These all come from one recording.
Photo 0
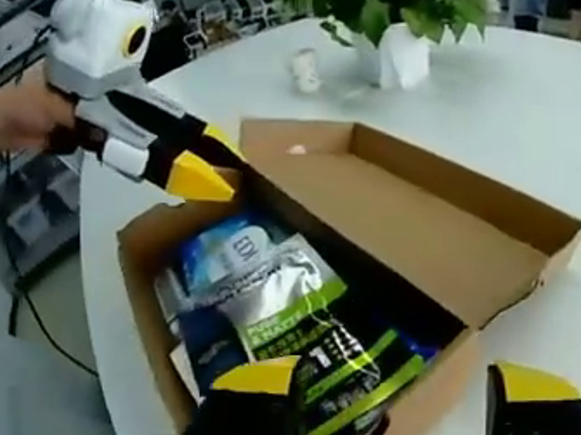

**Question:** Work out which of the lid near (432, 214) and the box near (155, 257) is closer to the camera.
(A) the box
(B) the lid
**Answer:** B

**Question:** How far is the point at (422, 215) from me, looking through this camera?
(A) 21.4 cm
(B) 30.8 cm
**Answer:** B

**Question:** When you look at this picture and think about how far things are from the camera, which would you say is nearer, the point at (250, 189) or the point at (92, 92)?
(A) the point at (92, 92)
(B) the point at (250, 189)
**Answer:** A

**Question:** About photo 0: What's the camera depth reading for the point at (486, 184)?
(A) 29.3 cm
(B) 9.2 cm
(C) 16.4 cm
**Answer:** A

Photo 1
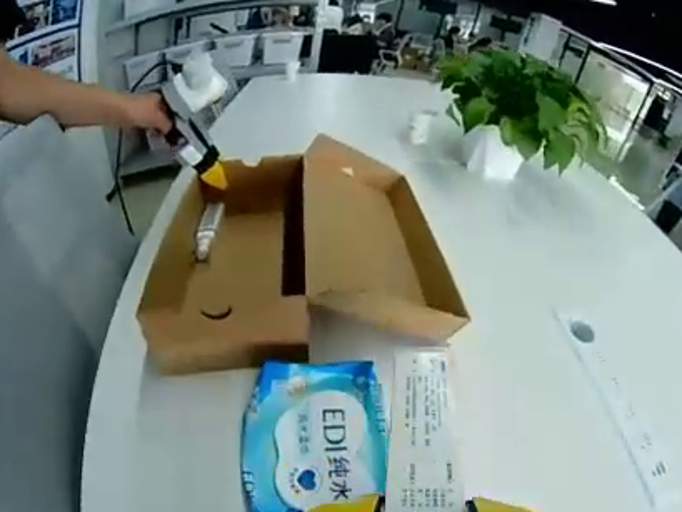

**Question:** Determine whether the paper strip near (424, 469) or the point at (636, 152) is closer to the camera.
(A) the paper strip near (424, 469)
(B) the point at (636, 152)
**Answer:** A

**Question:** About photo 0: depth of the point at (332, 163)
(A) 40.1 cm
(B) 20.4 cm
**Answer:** A

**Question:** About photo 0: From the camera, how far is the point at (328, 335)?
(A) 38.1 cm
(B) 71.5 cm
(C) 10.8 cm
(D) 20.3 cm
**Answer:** D

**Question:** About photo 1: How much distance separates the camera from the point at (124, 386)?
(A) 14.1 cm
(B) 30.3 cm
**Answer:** B

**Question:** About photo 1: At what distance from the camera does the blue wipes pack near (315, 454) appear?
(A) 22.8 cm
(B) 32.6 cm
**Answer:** A

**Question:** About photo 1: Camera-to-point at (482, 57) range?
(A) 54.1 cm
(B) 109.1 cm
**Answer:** A

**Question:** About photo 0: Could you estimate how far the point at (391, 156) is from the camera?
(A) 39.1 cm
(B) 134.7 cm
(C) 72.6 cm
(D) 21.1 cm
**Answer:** A

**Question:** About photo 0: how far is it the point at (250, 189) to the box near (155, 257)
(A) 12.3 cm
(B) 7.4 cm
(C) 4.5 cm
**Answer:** A

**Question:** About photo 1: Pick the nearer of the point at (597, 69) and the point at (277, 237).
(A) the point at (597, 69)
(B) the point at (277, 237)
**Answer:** B

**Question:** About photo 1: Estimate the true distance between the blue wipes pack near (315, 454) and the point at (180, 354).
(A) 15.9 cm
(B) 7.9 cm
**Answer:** A

